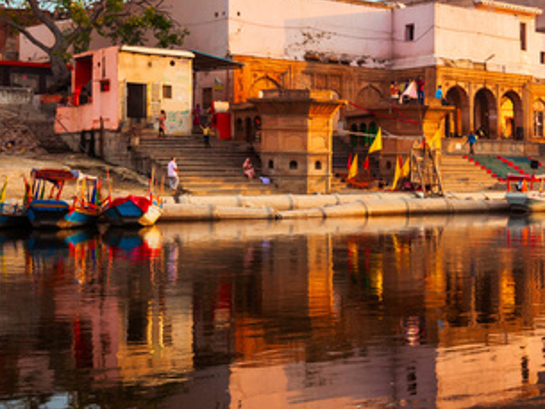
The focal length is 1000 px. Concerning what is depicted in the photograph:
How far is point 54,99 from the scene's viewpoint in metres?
49.1

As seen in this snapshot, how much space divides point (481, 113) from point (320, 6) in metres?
13.5

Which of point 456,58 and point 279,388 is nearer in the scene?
point 279,388

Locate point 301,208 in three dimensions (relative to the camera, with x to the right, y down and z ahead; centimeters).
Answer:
(112, 14, 3898)

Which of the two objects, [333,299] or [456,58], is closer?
[333,299]

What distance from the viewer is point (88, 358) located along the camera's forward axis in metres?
11.6

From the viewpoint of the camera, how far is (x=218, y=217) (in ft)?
120

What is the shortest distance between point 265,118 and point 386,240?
16368 millimetres

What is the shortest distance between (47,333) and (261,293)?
4583 mm

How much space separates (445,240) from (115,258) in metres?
10.1

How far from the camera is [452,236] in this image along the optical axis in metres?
30.4

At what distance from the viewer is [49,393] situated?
32.2ft

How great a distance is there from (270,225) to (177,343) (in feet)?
74.5

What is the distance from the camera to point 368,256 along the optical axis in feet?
78.3

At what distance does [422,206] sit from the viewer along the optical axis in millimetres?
41880

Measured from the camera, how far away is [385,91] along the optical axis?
61.1 meters

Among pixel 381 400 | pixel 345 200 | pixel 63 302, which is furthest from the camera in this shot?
pixel 345 200

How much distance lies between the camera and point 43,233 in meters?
31.7

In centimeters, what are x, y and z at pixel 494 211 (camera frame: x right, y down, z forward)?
(994, 34, 4416)

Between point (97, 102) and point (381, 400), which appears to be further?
point (97, 102)

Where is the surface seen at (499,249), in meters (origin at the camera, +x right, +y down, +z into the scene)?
(5.96, 1.19, 25.87)

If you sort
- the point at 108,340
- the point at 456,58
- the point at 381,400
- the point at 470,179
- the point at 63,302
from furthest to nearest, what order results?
the point at 456,58 > the point at 470,179 > the point at 63,302 > the point at 108,340 > the point at 381,400

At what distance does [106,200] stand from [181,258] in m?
11.5
